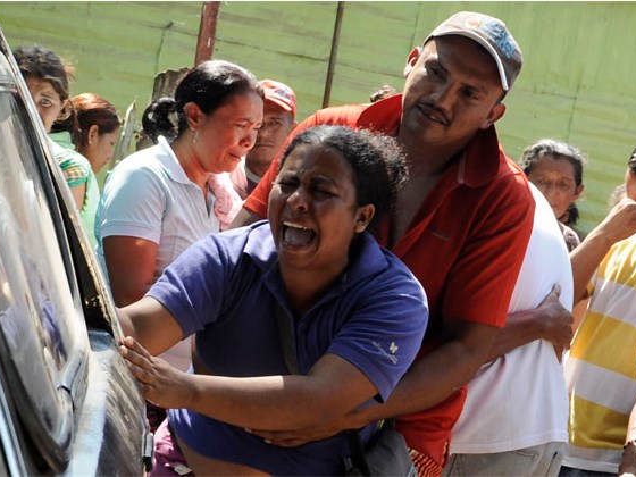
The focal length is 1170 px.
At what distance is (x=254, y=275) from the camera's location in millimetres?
2888

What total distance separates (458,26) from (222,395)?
59.1 inches

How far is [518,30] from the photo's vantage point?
31.3 ft

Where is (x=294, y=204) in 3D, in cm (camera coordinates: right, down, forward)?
(-6, -8, 285)

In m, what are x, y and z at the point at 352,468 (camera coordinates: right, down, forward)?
(0.09, 0.57, 2.88)

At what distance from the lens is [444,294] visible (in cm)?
335

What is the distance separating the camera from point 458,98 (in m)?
3.39

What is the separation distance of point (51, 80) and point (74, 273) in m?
3.20

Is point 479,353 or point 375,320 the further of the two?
point 479,353

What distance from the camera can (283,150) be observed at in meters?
3.12

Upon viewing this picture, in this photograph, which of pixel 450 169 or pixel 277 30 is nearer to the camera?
pixel 450 169

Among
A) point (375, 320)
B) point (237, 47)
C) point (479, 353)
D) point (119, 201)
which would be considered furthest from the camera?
point (237, 47)

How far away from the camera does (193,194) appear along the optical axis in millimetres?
4237

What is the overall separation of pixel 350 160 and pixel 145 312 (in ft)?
2.14

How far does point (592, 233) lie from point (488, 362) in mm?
1289

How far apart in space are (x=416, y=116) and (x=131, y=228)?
1.11 meters

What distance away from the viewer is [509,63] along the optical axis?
347 centimetres

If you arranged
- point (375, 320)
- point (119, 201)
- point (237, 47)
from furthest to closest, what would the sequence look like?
1. point (237, 47)
2. point (119, 201)
3. point (375, 320)

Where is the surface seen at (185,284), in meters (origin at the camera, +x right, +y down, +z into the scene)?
(-0.31, 0.11, 2.76)

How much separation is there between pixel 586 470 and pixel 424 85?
223 cm

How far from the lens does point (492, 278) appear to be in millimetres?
3271

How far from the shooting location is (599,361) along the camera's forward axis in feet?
16.5

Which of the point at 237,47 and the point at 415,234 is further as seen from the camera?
the point at 237,47
